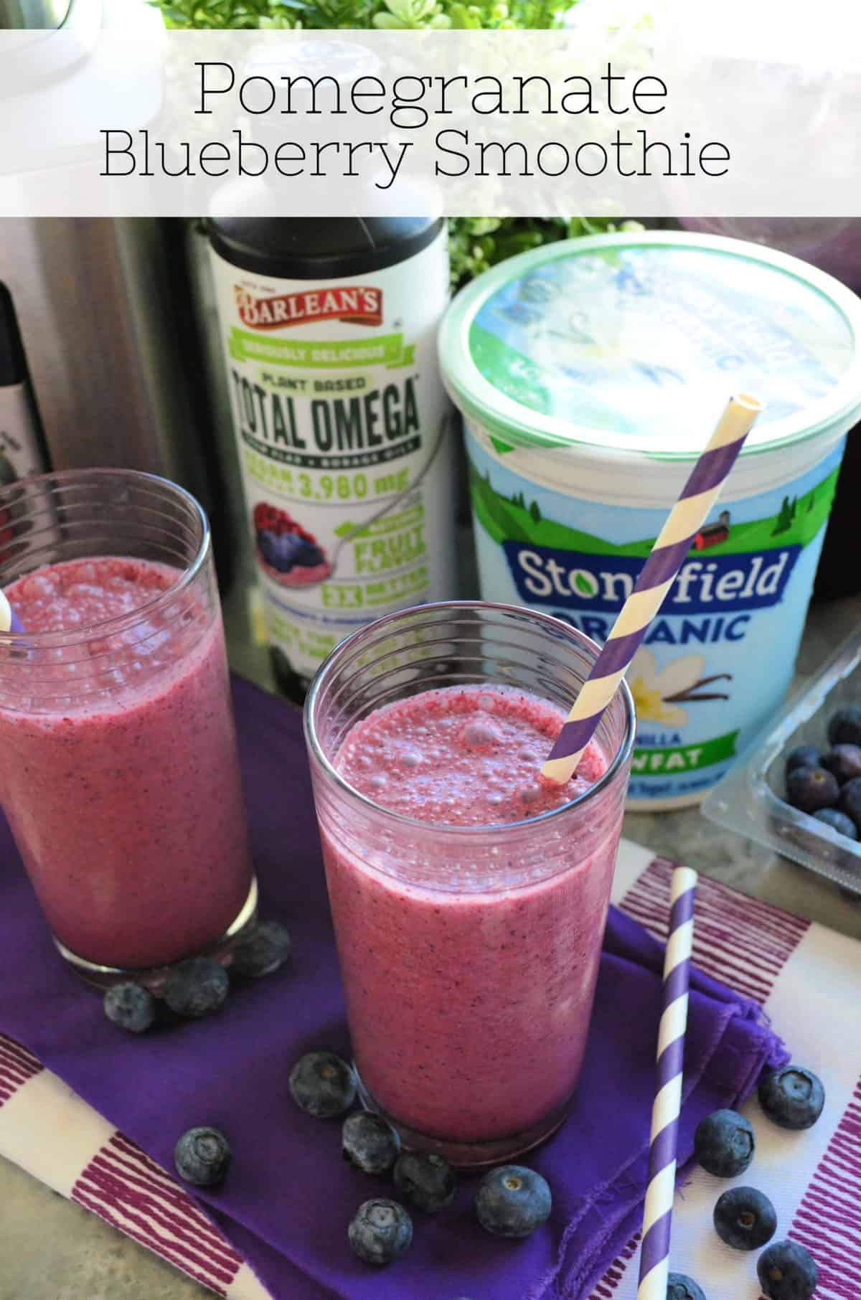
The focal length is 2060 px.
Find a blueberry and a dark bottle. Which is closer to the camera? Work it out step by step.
Blueberry: at (513, 1202), depth ≈ 53.4 cm
Dark bottle: at (336, 421), depth ≈ 64.2 cm
Depths: 53.4 < 64.2
Closer: blueberry
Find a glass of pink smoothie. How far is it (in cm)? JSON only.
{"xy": [466, 867], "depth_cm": 49.6}
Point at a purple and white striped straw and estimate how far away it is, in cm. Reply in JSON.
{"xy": [651, 584], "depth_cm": 48.0}
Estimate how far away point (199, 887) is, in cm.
60.1
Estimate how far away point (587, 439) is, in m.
0.593
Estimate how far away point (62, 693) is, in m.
0.547
